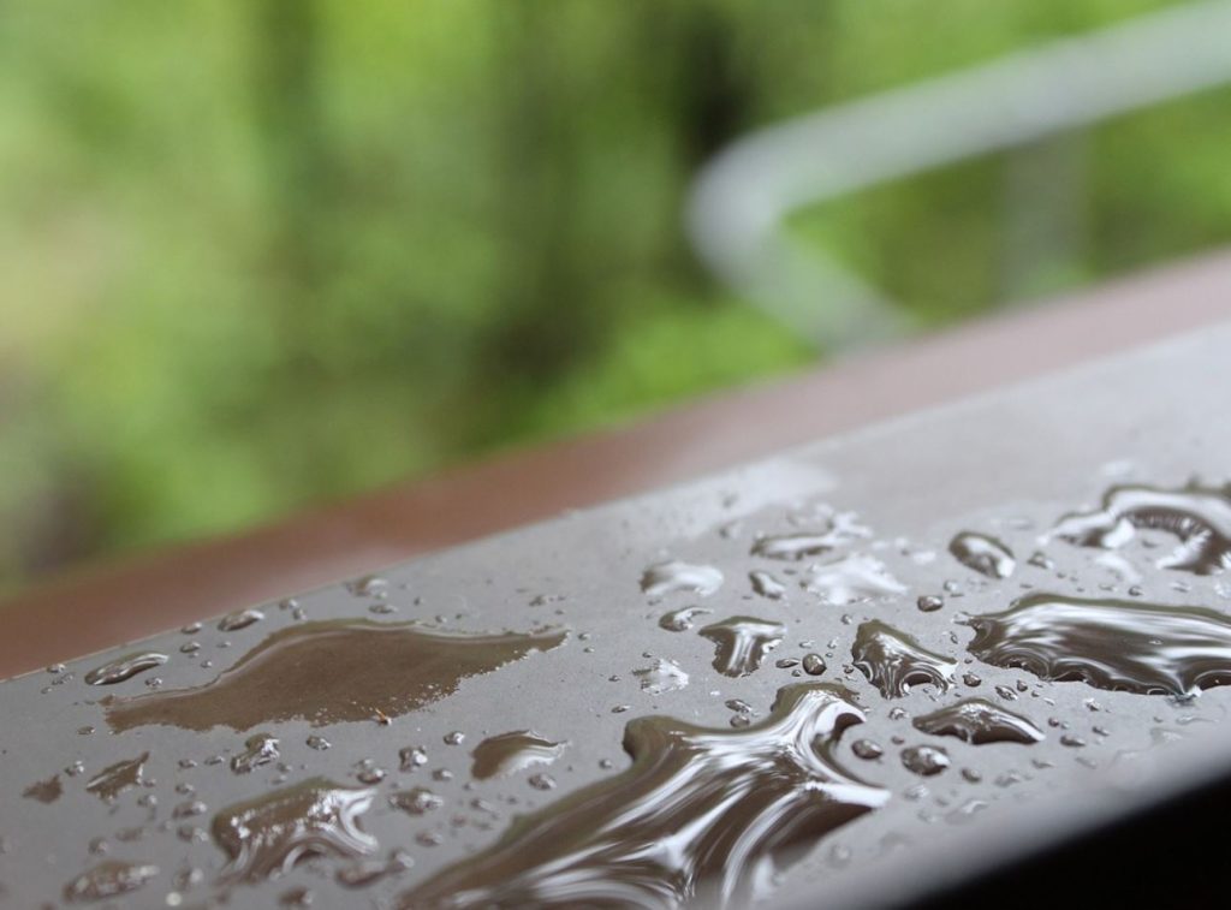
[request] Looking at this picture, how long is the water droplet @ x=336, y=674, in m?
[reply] 0.040
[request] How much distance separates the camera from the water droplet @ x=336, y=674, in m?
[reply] 0.181
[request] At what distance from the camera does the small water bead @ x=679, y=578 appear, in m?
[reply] 0.191
